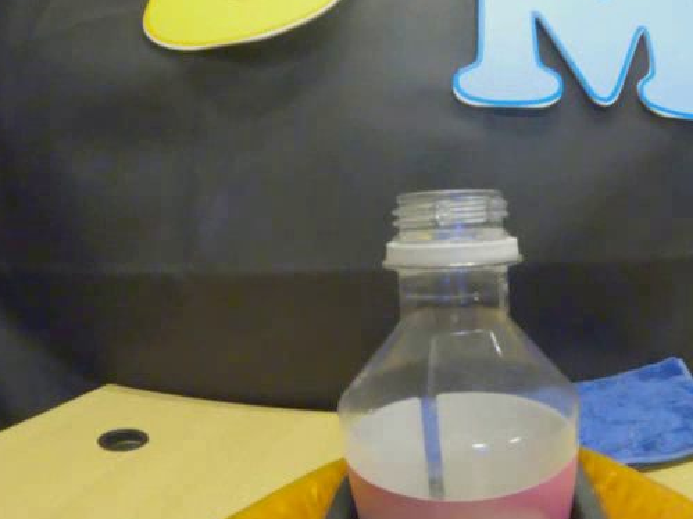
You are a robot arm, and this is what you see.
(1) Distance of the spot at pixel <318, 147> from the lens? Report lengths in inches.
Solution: Roughly 18.6 inches.
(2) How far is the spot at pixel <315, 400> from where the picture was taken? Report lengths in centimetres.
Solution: Roughly 50.8 centimetres.
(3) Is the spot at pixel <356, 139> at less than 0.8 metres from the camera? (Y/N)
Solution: Y.
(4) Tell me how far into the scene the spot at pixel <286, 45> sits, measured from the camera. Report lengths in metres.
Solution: Roughly 0.475 metres.
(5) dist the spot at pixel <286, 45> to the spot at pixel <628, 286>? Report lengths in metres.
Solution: Roughly 0.519 metres.
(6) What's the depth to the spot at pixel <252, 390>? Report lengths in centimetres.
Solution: Roughly 52.1 centimetres.
